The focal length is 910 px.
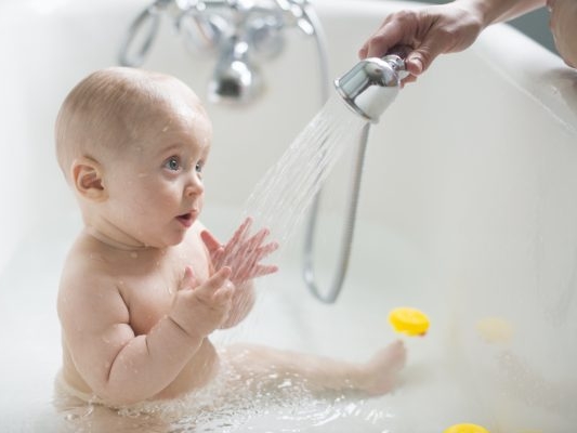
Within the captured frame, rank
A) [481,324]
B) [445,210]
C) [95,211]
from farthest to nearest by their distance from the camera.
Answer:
[445,210] → [481,324] → [95,211]

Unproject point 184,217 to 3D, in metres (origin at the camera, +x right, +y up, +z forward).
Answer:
(-0.11, 0.00, 0.98)

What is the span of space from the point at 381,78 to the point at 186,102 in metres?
0.21

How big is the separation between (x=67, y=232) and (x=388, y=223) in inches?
22.7

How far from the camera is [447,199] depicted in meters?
1.51

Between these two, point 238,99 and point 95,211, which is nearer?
point 95,211

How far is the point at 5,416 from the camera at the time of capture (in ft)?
3.57

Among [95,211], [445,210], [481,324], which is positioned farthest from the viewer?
[445,210]

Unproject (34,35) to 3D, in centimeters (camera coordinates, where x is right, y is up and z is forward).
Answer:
(-43, 30, 152)

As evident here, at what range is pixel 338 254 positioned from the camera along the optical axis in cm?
161

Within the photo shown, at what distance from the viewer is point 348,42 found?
5.50ft

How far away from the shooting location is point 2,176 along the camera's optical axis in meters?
1.40

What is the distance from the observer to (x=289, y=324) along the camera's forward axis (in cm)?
143

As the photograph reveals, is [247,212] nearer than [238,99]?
Yes

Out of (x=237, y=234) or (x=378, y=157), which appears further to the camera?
(x=378, y=157)

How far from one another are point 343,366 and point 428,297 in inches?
12.0

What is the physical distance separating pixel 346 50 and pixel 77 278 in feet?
2.86

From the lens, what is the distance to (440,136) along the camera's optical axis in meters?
1.57

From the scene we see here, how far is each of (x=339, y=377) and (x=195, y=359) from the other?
229 millimetres

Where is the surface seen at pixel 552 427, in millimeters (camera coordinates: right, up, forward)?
(291, -232, 1004)

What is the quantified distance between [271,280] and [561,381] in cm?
61

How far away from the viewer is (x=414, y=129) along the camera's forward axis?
163 centimetres

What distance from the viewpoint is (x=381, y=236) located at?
1665mm
